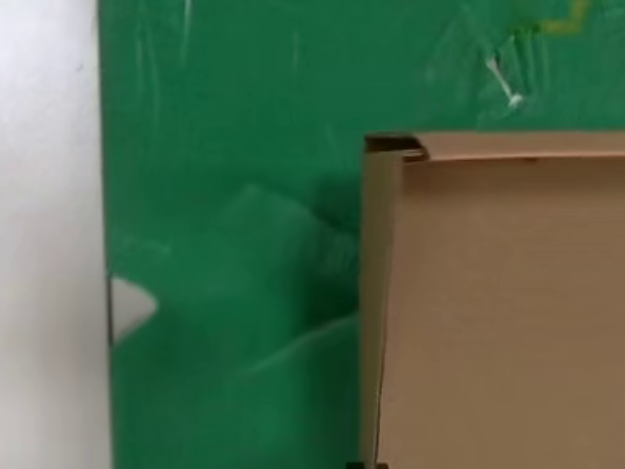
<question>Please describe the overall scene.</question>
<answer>A brown cardboard box with raised edges rests on a green surface and extends beyond the right and bottom of the view. The green surface has creases and scuffs, with a small torn-looking white mark near the top. A pale strip runs along the left side.</answer>
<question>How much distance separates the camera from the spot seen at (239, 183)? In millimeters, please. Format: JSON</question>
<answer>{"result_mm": 247}</answer>
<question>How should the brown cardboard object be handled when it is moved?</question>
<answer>It should be gripped gently by an edge so that the cardboard is not crushed or bent.</answer>
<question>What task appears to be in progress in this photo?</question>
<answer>The task is not clear from this view, although it may involve placing items in the cardboard box or moving it.</answer>
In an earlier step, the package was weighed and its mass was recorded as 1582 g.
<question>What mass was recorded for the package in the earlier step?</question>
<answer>1582 g</answer>
